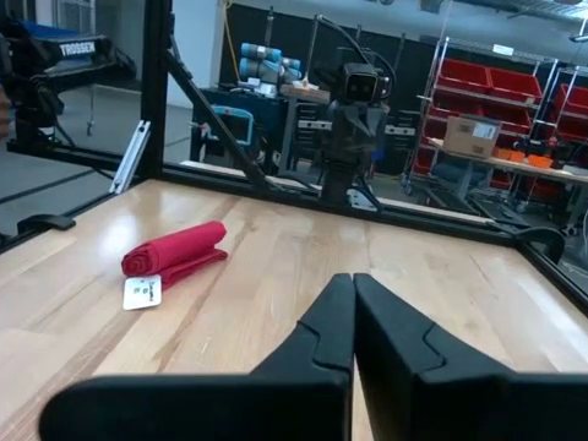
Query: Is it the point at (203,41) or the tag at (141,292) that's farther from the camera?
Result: The point at (203,41)
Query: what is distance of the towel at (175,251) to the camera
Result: ~17.0 inches
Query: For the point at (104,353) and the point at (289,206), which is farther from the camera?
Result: The point at (289,206)
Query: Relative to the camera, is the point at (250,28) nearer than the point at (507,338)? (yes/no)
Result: No
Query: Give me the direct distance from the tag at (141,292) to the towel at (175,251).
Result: ~2.4 inches
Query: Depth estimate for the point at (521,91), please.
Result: ~127.2 inches
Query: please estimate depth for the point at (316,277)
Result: ~18.8 inches
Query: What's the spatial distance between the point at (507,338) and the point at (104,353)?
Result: ~15.4 inches
